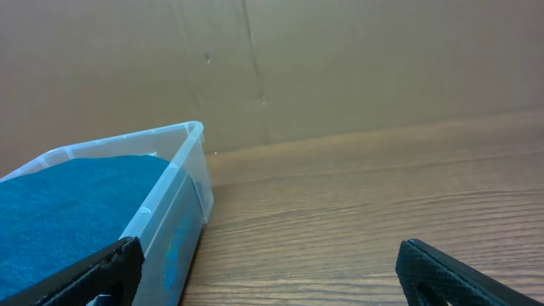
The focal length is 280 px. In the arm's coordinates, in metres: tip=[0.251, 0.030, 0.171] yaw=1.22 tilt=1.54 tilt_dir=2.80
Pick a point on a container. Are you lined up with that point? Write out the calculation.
Container: at (169, 212)
Spot straight below the gripper: below the image
Error right in the image ≈ -0.122 m
Error up in the image ≈ 0.154 m
Image right, in the arm's axes = (cos(yaw), sin(yaw)) = (cos(1.22), sin(1.22)) = (0.344, 0.939)
Image up, in the arm's axes = (-sin(yaw), cos(yaw)) = (-0.939, 0.344)
Move = error right · image right + error up · image up = -0.122 · (0.344, 0.939) + 0.154 · (-0.939, 0.344) = (-0.187, -0.062) m
Goal = tip + move = (0.251, 0.030) + (-0.187, -0.062) = (0.064, -0.032) m
Length of the move = √((-0.187)² + (-0.062)²) = 0.197 m
Lined up (within 0.02 m)? 0.197 ≥ 0.02, so no
